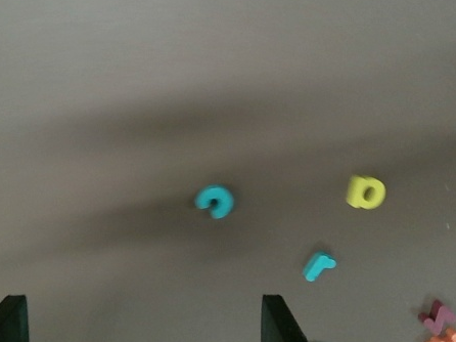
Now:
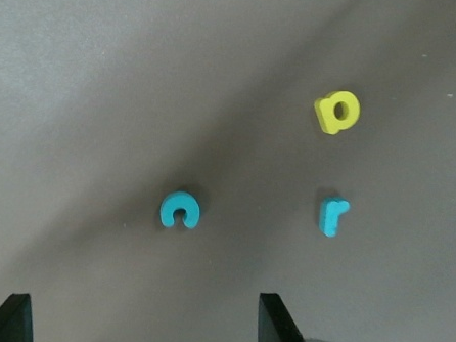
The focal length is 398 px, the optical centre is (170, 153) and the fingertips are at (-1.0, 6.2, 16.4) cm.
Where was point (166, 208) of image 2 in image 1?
[207, 193]
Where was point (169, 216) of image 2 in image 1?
[204, 201]
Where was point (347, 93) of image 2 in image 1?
[380, 184]
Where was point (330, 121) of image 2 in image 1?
[357, 196]
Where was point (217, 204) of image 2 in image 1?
[243, 211]
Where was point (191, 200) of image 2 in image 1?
[229, 197]
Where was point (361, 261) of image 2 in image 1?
[319, 312]
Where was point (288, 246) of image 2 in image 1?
[274, 271]
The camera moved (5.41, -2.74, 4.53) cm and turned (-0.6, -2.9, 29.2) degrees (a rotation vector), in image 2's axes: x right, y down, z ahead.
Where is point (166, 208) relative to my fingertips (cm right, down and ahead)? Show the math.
In image 1: (207, 193)
Lens distortion: small
Corrected for the turn = (207, 193) rotated by (0.6, 2.9, -29.2) degrees = (240, 161)
Shift in x = 240 - 166 = 74 px
Pixels from centre = 240 - 170 = 70 px
Depth = (focal length × move right - pixels from centre × move ahead) / shift = (398 × 5.41 - 70 × 4.53) / 74 = (2153.18 - 317.1) / 74 = 1836.08 / 74 = 24.8 cm
Right of the camera = (x - centre x) × depth / focal length = (166 - 170) × 24.8 / 398 = -0.2 cm
Down from the camera = (y - centre y) × depth / focal length = (208 - 153) × 24.8 / 398 = 3.4 cm
From the fingertips = (right, down, depth) - fingertips = (-0.2, 3.4, 24.8) - (-1.0, 6.2, 16.4) = (0.8, -2.8, 8.4) cm
Would closing now pinch that exact spot? no
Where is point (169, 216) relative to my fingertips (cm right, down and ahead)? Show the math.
In image 1: (204, 201)
Lens distortion: small
Corrected for the turn = (204, 201) rotated by (0.6, 2.9, -29.2) degrees = (242, 169)
Shift in x = 242 - 169 = 73 px
Pixels from centre = 242 - 170 = 72 px
Depth = (focal length × move right - pixels from centre × move ahead) / shift = (398 × 5.41 - 72 × 4.53) / 73 = (2153.18 - 326.16) / 73 = 1827.02 / 73 = 25.0 cm
Right of the camera = (x - centre x) × depth / focal length = (169 - 170) × 25.0 / 398 = -0.1 cm
Down from the camera = (y - centre y) × depth / focal length = (216 - 153) × 25.0 / 398 = 4.0 cm
From the fingertips = (right, down, depth) - fingertips = (-0.1, 4.0, 25.0) - (-1.0, 6.2, 16.4) = (0.9, -2.2, 8.6) cm
Would closing now pinch that exact spot? no
